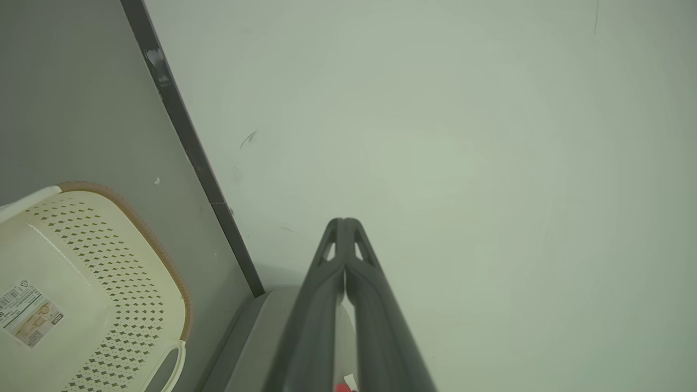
1. What is the depth value of the point at column 503, row 155, in inches? No need to be exact.
22 in
2. What depth does the camera see the point at column 541, row 142 at, in inches? No need to be exact.
21 in
3. Estimate the true distance between the point at column 503, row 155 and the point at column 404, row 69. (Unit: inches) No need to be exact.
11 in
4. Depth reading at the point at column 579, row 108, in inches? No need to be exact.
19 in
5. Estimate the camera's range to the point at column 404, row 69. (Unit: inches) No need to be exact.
20 in
6. Using depth, how far is the point at column 541, row 142 from the point at column 216, row 357, in inches? No need to be exact.
36 in
